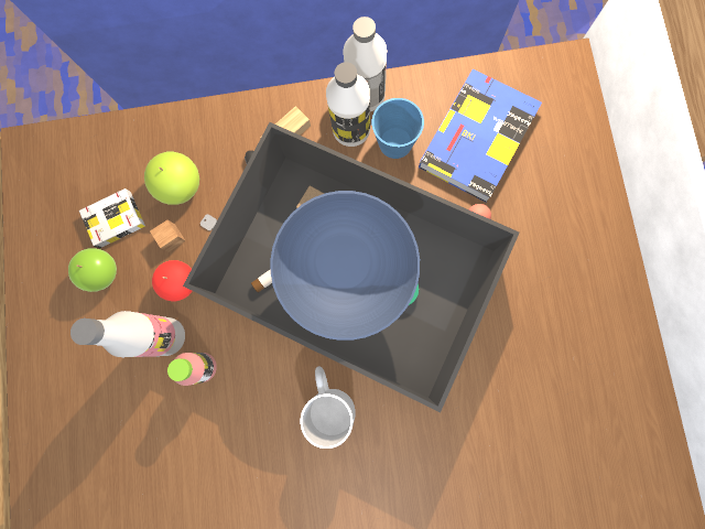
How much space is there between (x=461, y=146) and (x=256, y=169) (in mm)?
321

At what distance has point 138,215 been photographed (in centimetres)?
82.0

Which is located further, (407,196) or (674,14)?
(674,14)

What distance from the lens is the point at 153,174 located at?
76.5 cm

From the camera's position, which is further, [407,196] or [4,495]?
[4,495]

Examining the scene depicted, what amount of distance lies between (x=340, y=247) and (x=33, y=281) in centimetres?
51.5

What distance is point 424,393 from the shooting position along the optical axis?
76.5cm

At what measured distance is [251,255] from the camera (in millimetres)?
811

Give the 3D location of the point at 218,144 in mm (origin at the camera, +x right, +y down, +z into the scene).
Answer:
(-224, -200, 848)

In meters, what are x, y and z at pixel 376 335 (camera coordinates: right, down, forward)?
(0.036, 0.109, 0.782)

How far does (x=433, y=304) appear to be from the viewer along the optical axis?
0.786 metres

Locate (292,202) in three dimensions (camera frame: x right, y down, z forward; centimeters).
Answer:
(-9.7, -10.1, 82.3)

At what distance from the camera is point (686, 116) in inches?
26.11

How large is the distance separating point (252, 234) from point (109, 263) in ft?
0.725

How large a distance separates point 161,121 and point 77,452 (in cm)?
54.3

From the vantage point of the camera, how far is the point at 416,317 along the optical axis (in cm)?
78.4

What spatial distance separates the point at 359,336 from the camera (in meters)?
0.648

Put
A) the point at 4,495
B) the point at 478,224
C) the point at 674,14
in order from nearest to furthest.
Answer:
1. the point at 478,224
2. the point at 4,495
3. the point at 674,14

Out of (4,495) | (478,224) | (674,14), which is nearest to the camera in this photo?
(478,224)

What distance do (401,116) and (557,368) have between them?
0.456 metres

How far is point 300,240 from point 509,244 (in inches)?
11.10

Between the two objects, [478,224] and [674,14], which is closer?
[478,224]

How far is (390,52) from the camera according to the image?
131.8 cm
